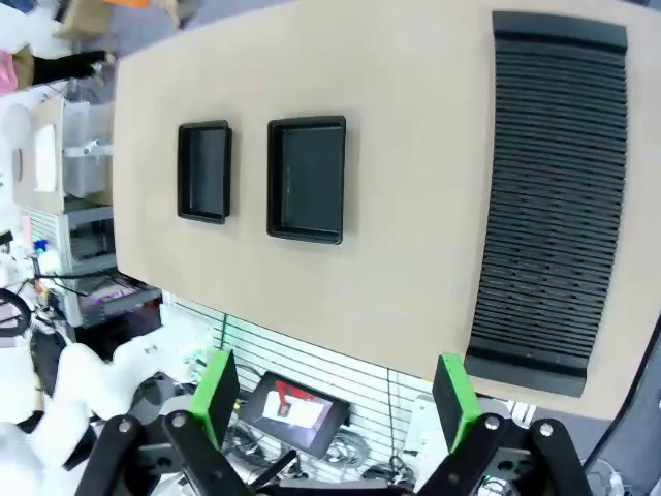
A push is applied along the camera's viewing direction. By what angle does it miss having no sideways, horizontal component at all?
approx. 31°
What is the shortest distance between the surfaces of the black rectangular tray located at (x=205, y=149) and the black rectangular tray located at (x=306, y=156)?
approx. 91 mm
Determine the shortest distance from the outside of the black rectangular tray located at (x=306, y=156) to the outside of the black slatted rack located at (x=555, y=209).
approx. 206 mm
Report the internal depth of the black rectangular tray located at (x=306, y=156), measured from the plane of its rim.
approx. 28 mm
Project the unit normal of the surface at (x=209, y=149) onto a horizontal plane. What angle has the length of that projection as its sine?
approx. 1°
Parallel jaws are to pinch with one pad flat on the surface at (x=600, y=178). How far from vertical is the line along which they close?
approx. 2°
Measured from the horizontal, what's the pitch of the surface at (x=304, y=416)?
approx. 56°
